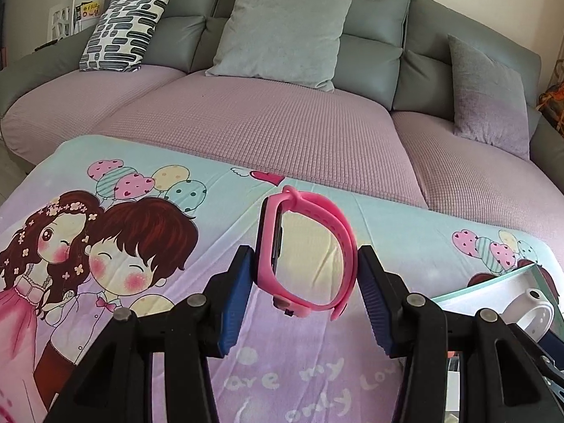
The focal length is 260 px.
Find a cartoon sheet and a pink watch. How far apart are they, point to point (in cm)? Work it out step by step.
Cartoon sheet: pixel (110, 224), depth ≈ 25.2 cm
Pink watch: pixel (316, 207), depth ≈ 12.8 cm
Gap across the image ≈ 25.0 cm
Depth gap = 25.2 − 12.8 = 12.4 cm
Distance = √(gap across the image² + depth gap²) = √(25.0² + 12.4²) = 27.9 cm
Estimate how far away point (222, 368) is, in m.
0.177
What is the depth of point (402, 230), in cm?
34.4
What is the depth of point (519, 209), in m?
0.456
